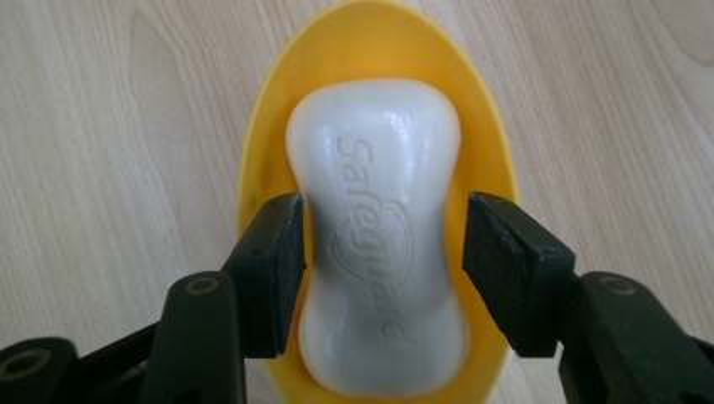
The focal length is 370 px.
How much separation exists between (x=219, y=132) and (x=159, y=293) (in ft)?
0.249

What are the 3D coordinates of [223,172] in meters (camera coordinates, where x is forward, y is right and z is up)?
(0.160, -0.058, 0.013)

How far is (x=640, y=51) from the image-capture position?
15.4 centimetres

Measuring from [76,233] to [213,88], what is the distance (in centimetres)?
8.9

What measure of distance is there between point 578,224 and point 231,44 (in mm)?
169

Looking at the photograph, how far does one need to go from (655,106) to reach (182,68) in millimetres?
205

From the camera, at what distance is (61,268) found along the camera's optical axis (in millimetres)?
162

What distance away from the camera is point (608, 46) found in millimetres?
155

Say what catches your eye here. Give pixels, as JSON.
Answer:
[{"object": "white soap", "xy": [379, 236]}, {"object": "yellow dish", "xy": [268, 127]}]

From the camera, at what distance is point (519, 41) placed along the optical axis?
0.156 m

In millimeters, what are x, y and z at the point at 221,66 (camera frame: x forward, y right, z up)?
(161, -59, 61)

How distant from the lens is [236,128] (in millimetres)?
160

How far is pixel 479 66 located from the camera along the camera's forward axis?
15.6 centimetres

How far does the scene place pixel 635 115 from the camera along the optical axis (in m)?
0.153

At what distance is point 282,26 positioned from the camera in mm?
161
